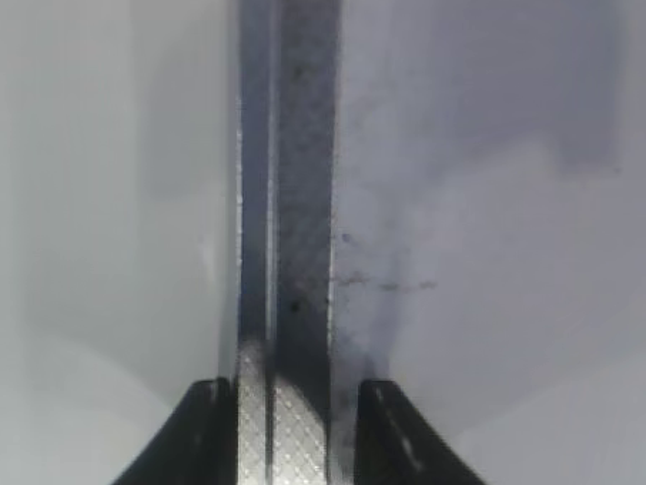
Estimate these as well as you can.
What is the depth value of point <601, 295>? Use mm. Approximately 129 millimetres
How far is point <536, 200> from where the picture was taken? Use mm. Approximately 123 millimetres
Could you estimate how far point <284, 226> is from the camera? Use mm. Approximately 116 millimetres
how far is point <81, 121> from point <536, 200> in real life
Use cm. Approximately 7.7 centimetres
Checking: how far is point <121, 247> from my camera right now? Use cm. Approximately 11.6 centimetres
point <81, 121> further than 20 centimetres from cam Nope
